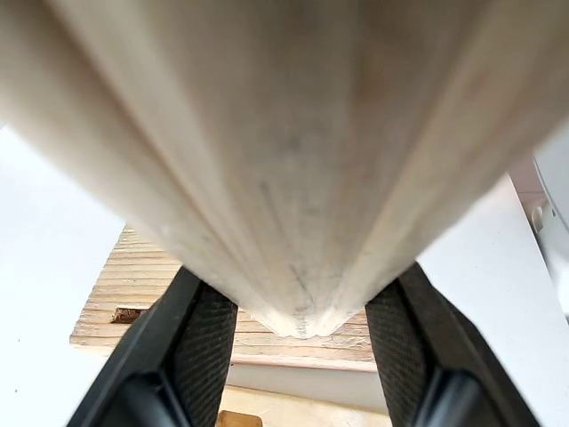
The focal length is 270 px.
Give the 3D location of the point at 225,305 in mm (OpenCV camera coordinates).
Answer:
(-19, 21, 76)

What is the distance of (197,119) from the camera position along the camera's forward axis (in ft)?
0.119

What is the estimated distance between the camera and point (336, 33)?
1.16 inches

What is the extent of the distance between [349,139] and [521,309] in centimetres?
23.0

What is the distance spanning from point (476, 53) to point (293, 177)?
27 mm

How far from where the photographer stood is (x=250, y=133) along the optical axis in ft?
0.122

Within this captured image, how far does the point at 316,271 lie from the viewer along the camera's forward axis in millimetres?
62

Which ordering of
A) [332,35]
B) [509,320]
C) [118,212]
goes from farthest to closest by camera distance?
[509,320], [118,212], [332,35]

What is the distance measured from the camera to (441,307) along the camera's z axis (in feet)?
0.202

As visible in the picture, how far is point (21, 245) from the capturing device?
314 millimetres

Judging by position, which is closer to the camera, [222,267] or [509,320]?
[222,267]

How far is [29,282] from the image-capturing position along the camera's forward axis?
0.281 meters

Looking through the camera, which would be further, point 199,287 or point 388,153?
point 199,287

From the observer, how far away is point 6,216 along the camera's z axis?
0.347 metres

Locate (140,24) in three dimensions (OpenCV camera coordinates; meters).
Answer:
(-0.017, -0.023, 0.030)

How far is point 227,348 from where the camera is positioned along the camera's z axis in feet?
0.255

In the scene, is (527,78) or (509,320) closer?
(527,78)

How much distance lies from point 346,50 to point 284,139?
0.013m

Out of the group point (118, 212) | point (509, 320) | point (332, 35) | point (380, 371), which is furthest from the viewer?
point (509, 320)

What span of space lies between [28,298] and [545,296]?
457 mm

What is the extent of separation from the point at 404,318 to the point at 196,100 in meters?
0.059

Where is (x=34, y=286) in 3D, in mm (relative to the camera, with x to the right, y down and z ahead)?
(-267, 58, 277)

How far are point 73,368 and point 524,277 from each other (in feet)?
1.201
